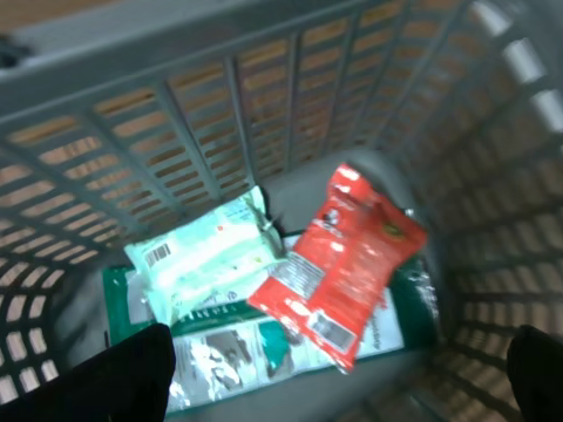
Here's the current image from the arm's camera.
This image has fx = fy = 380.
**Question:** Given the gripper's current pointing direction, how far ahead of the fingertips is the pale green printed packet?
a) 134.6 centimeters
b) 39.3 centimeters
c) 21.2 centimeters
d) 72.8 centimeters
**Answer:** c

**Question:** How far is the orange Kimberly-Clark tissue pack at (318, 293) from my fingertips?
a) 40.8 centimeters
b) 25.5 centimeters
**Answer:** b

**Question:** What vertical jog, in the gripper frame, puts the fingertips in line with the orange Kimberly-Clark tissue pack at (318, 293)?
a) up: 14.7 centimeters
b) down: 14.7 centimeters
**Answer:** b

